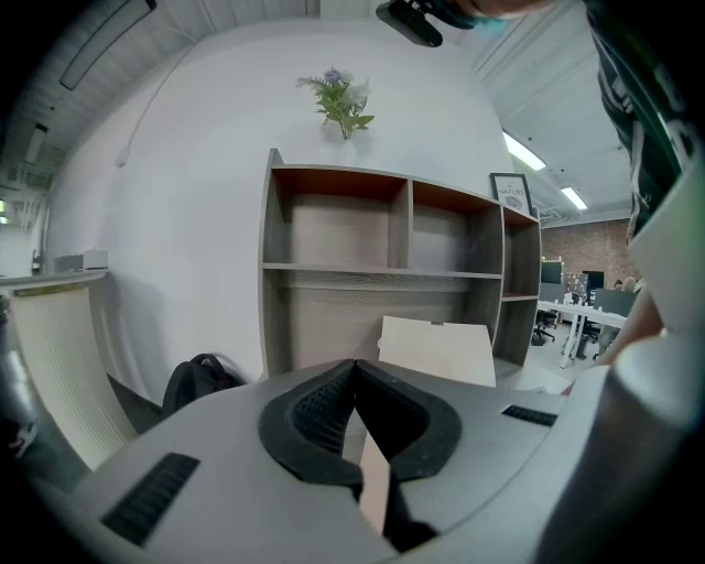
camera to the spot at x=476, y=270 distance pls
The spot at x=476, y=270 is at a depth of 19.7 inches.
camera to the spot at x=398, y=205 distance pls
The spot at x=398, y=205 is at a depth of 16.1 inches.
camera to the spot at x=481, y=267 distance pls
The spot at x=481, y=267 is at a depth of 18.7 inches.
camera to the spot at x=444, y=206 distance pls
The spot at x=444, y=206 is at a depth of 18.7 inches.
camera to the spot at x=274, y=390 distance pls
The spot at x=274, y=390 is at a depth of 2.7 inches.
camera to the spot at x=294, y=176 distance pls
The spot at x=294, y=176 is at a depth of 13.7 inches.
